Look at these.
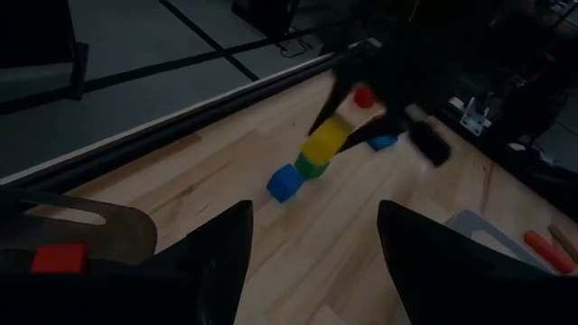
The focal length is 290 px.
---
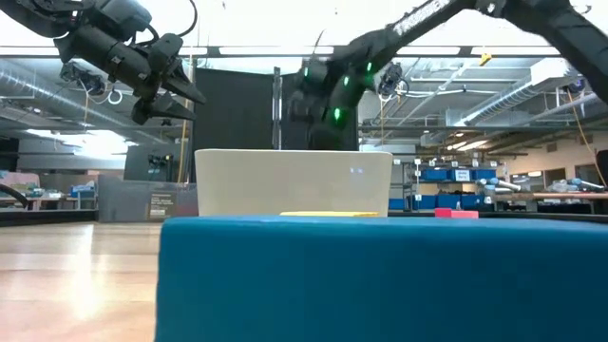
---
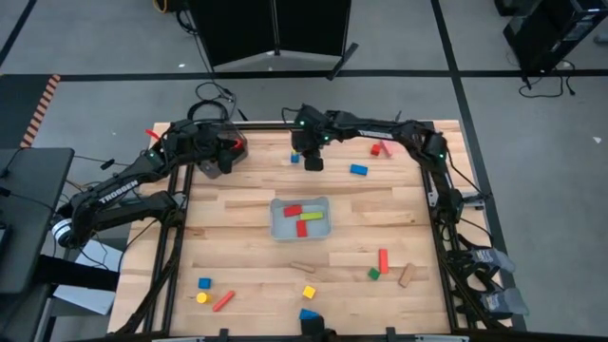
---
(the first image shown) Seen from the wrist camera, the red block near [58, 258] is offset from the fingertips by 7 in left.
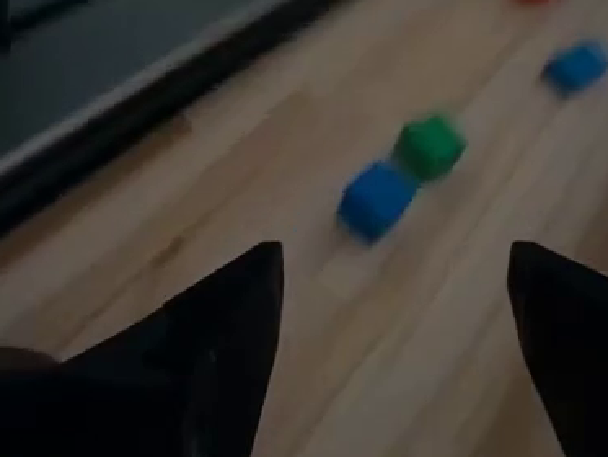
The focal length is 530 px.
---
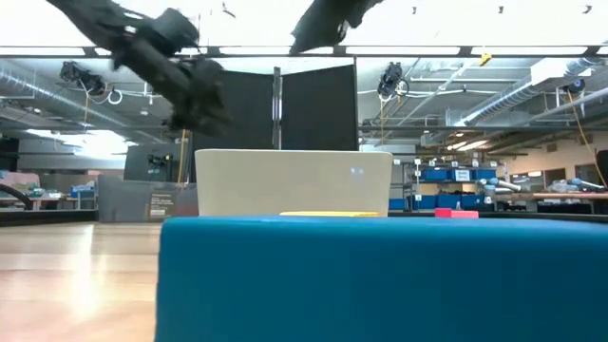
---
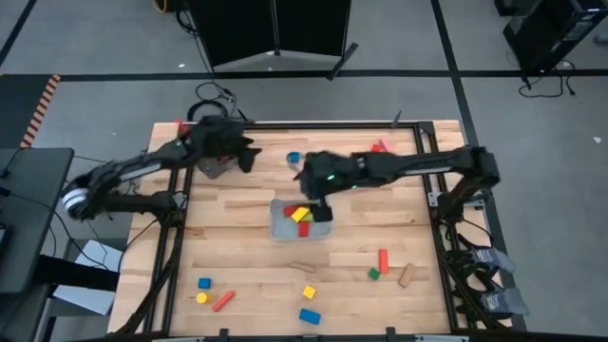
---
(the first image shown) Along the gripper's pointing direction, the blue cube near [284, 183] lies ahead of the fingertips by 9 in.
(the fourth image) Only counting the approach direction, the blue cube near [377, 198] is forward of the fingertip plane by 7 in.
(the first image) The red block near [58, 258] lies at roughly 8 in from the camera.
